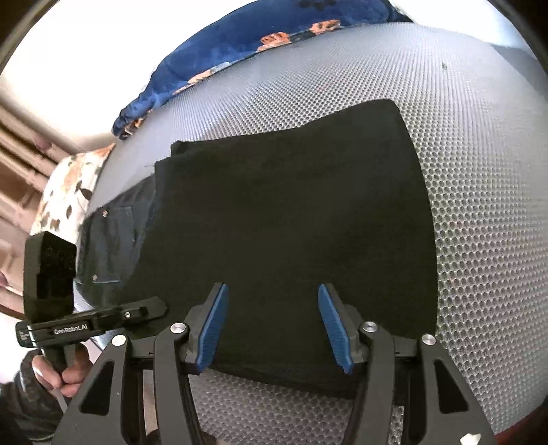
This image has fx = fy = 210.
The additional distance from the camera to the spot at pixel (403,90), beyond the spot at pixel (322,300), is 2 inches.
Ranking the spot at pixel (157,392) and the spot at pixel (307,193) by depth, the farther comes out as the spot at pixel (307,193).
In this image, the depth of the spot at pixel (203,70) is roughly 13 inches.
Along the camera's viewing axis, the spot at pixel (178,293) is 6 inches out.
